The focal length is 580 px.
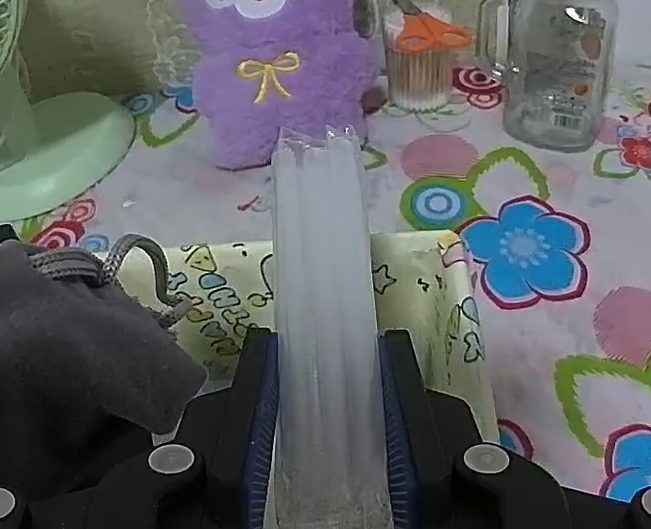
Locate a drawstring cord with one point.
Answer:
(162,272)

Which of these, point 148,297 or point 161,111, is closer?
point 148,297

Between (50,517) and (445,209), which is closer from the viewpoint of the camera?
(50,517)

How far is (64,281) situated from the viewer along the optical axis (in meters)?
0.117

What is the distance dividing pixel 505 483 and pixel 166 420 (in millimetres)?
79

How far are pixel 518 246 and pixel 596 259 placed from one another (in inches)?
1.98

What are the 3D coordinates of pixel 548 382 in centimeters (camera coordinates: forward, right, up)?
(27.8, 11.3, -6.2)

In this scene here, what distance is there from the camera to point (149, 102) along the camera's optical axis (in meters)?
0.526

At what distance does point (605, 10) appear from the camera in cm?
32.0

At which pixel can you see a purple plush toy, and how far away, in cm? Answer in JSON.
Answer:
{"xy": [279, 18], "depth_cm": 37.3}

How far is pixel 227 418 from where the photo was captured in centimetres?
9.2

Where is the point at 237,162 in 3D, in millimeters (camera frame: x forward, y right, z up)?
(426, -66, 75)

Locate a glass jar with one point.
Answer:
(562, 46)

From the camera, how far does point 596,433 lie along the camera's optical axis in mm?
253

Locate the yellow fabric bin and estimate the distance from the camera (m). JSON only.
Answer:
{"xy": [425, 301], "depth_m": 0.245}

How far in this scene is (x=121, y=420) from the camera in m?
0.116

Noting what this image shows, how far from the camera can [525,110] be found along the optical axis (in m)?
0.385

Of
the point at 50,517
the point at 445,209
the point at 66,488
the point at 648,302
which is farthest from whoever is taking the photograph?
the point at 445,209

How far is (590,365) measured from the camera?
0.280 meters

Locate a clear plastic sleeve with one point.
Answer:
[326,292]

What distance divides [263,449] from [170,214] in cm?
33.8

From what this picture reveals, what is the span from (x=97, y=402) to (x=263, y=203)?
302 mm
